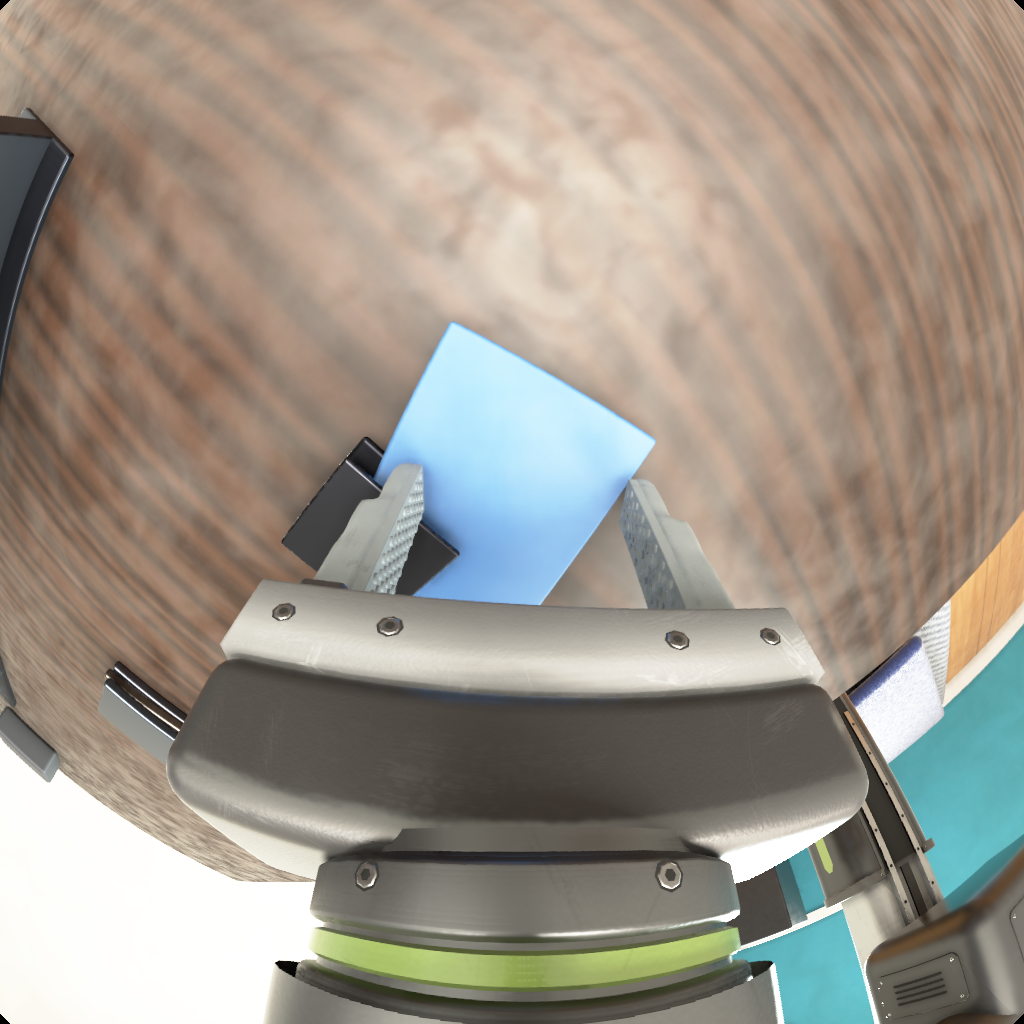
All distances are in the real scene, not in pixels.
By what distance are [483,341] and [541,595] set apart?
110 millimetres

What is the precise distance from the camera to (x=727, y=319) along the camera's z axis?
0.460ft

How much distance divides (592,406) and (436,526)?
0.077 meters

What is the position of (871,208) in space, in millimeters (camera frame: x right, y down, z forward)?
(159, -134, 109)

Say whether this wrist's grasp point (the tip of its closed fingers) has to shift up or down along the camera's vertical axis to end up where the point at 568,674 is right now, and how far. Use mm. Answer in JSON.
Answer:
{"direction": "down", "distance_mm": 32}

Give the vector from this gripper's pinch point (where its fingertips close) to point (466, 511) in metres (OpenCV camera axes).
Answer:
(-0.023, 0.007, 0.007)

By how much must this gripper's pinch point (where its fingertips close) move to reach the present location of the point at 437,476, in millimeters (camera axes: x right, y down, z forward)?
(-33, -7, 0)

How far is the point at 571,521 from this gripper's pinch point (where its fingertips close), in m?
0.025

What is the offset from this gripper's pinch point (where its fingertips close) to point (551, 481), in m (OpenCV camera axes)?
(0.011, -0.005, 0.003)

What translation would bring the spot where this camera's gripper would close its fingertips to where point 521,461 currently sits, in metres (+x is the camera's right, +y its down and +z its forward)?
(-0.001, -0.012, -0.001)

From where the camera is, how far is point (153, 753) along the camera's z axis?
26.1cm

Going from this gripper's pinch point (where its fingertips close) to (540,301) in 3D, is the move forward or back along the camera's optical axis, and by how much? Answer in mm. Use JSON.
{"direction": "back", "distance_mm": 24}

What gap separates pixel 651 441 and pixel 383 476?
0.345 ft

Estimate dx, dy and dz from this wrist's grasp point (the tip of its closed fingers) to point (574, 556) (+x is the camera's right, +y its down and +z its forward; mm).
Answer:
(22, 26, 19)

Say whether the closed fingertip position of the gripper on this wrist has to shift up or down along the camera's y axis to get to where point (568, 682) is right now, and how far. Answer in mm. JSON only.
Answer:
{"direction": "down", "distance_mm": 33}

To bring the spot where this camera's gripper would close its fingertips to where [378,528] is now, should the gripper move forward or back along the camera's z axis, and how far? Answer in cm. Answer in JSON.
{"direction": "back", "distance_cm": 4.6}

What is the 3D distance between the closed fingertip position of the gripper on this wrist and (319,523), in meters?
0.084

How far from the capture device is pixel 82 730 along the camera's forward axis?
13.24 inches

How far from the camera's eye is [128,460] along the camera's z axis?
162 millimetres

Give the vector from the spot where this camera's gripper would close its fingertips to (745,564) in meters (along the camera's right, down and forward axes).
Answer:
(0.112, 0.033, 0.030)
